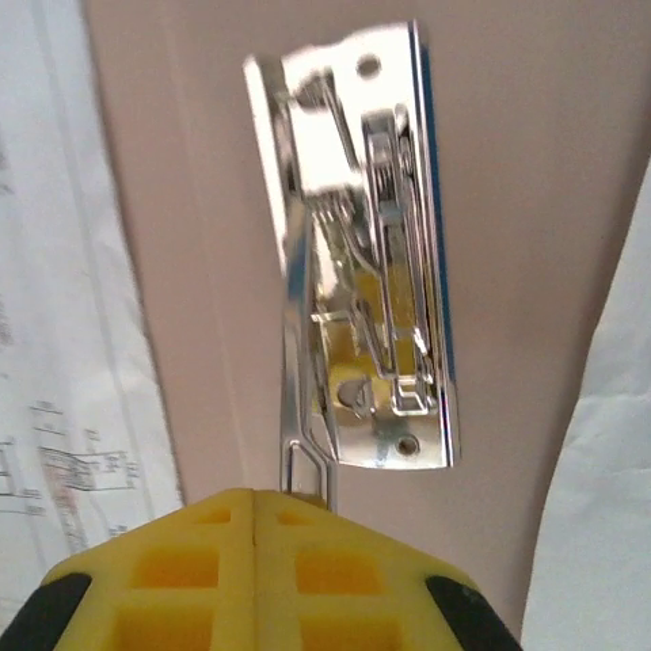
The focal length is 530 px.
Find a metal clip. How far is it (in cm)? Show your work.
Pixel: (361, 258)
Opposite edges: (333, 44), (373, 468)
Apparent span = √((373 − 333)² + (468 − 44)²) = 426 px
Physical span ≈ 9.9 cm
Depth = focal length × physical span / apparent span = 530 × 9.9 / 426 = 12.3 cm
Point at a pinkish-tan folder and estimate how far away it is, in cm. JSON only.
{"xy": [212, 204], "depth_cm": 13.1}
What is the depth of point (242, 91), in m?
0.121
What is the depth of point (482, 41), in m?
0.103
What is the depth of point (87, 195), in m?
0.142
